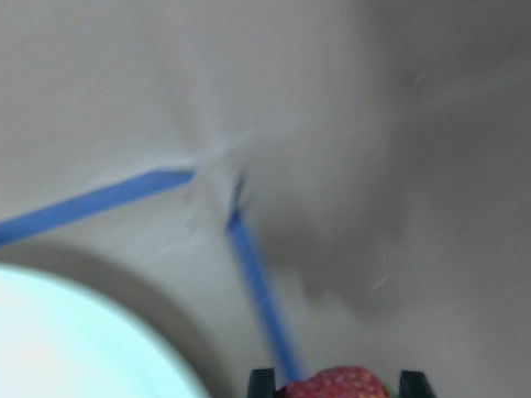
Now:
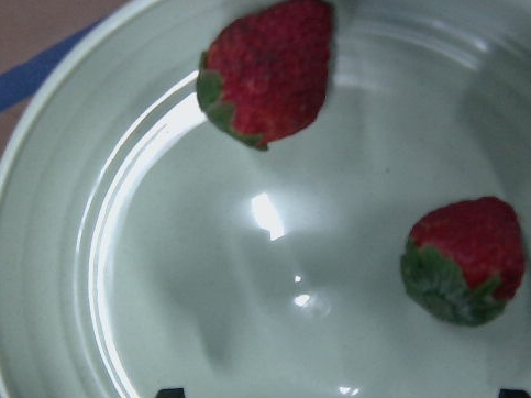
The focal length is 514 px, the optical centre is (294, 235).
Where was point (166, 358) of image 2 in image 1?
out of view
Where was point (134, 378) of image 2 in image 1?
out of view
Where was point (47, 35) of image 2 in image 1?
out of view
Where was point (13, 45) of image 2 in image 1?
out of view
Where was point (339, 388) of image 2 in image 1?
out of view
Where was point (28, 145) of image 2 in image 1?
out of view
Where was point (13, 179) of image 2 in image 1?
out of view
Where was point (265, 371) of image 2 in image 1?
out of view
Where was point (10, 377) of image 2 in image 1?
out of view
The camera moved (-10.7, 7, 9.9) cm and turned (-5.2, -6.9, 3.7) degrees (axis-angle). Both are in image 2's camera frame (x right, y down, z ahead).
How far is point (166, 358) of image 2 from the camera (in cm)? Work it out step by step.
Same point in image 1: out of view, so can't triangulate
Depth by eye ≈ 18.1 cm
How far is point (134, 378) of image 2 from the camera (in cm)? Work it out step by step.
Same point in image 1: out of view, so can't triangulate
Depth by eye ≈ 18.2 cm
